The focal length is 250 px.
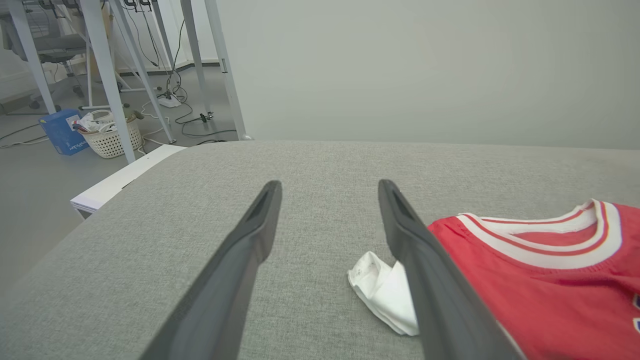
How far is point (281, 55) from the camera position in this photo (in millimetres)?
570

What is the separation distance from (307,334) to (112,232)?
0.814ft

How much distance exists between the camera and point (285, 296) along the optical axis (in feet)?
0.62

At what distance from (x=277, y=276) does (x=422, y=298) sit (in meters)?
0.16

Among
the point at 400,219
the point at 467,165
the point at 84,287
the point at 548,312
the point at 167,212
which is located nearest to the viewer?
the point at 400,219

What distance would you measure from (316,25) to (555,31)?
1.542 ft

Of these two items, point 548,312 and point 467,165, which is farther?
point 467,165

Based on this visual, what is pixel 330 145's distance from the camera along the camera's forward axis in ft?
1.31

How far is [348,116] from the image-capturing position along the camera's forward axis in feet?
2.06

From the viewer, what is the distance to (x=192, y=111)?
1.62 meters

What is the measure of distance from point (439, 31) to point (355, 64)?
179 millimetres

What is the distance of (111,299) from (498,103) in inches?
28.52

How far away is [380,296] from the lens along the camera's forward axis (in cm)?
17.5

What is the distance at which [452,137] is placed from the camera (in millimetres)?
604

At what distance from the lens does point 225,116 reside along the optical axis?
60.93 inches

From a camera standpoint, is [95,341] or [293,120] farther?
[293,120]

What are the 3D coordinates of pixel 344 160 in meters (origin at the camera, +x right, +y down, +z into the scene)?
(0.036, -0.018, 0.351)

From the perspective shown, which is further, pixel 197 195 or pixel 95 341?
pixel 197 195

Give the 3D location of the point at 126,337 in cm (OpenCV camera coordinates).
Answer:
(-14.2, 12.2, 17.1)

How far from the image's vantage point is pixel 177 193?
31.4 centimetres

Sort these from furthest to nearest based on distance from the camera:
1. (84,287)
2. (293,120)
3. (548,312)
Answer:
1. (293,120)
2. (84,287)
3. (548,312)

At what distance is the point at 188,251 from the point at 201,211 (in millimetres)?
56

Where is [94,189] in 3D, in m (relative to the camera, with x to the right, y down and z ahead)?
(-0.625, 0.047, 0.658)
